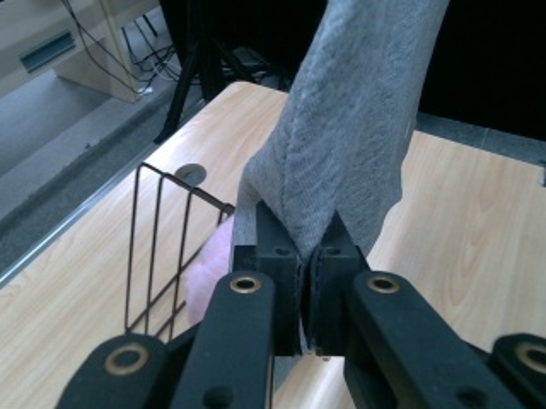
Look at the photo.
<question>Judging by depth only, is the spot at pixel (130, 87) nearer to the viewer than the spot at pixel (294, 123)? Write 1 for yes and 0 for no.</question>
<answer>0</answer>
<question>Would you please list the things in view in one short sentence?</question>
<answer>I can see a black gripper, grey fabric, a dark wire rack, a pale pink item, a light wooden table and some cables in the background.</answer>
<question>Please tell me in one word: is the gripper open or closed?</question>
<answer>Closed</answer>
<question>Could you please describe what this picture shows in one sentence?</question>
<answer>A black robotic gripper holds a piece of grey fabric above a light wooden table, next to a dark wire rack with something pale pink by it.</answer>
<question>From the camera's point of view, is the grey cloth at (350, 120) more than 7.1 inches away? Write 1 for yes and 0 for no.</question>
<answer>0</answer>
